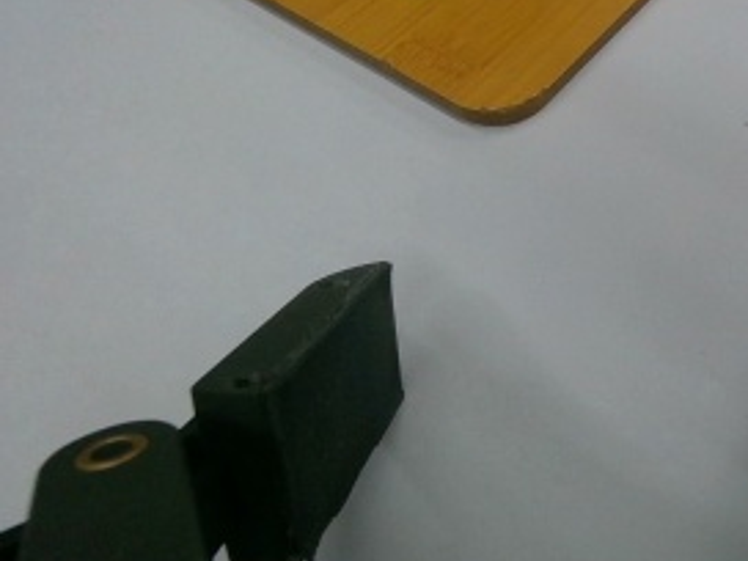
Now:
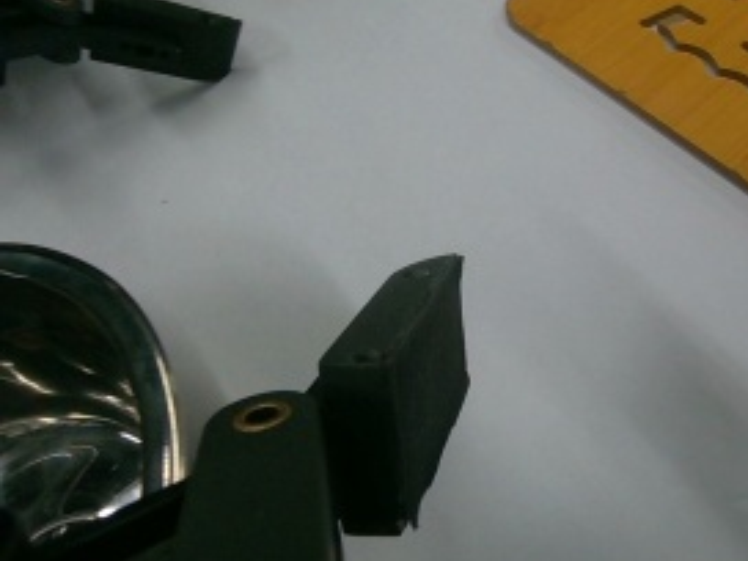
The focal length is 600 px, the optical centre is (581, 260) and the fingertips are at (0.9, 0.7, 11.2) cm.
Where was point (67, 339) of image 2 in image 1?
out of view
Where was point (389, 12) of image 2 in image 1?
out of view
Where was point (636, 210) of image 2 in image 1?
[265, 117]
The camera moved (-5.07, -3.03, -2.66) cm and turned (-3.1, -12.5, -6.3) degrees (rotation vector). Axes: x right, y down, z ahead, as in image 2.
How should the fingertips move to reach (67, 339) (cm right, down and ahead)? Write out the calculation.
Same point in image 1: out of view, so can't triangulate
Depth: about 14.4 cm
Right of the camera: about -12.5 cm
Down from the camera: about 1.9 cm
From the fingertips = (right, down, depth) - fingertips = (-12.5, 1.9, 14.4) - (0.9, 0.7, 11.2) = (-13.4, 1.2, 3.2) cm
Would closing now pinch that exact spot? no
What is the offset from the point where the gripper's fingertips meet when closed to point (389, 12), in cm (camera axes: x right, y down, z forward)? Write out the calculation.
Same point in image 1: out of view, so can't triangulate
Depth: about 21.6 cm
Right of the camera = (x - centre x) * depth / focal length = (389 - 581) * 21.6 / 600 = -6.9 cm
Down from the camera = (y - centre y) * depth / focal length = (12 - 260) * 21.6 / 600 = -8.9 cm
From the fingertips = (right, down, depth) - fingertips = (-6.9, -8.9, 21.6) - (0.9, 0.7, 11.2) = (-7.8, -9.6, 10.4) cm
Would closing now pinch that exact spot? no
